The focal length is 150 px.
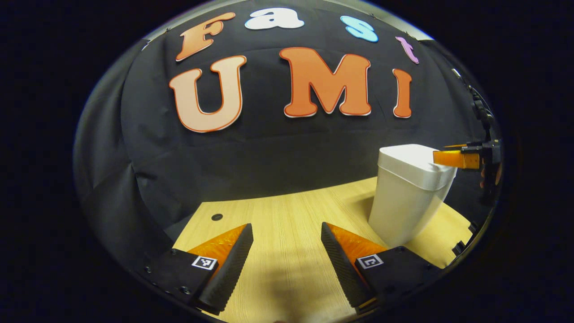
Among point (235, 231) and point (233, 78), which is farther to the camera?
point (233, 78)

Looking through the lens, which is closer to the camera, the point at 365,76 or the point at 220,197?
the point at 365,76

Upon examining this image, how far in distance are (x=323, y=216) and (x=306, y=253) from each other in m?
0.208

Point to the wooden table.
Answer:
[287,269]

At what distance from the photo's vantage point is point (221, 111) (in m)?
0.494

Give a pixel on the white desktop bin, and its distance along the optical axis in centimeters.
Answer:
[407, 193], 25.7 centimeters

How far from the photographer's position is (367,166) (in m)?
0.713

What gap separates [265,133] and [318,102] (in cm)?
26.3

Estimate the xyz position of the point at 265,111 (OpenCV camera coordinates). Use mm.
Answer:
(-78, -232, 523)

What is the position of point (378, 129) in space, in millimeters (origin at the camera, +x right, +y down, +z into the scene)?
(474, -200, 609)

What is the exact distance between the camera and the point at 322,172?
69.5cm

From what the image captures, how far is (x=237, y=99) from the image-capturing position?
1.571ft

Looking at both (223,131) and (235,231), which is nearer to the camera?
(235,231)

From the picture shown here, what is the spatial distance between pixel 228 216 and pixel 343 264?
25.41 inches

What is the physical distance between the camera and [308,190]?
0.743 m

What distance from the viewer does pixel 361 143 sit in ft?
2.096

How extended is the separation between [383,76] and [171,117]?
40.57 inches

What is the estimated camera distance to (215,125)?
1.705 ft

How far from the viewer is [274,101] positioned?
0.507 m
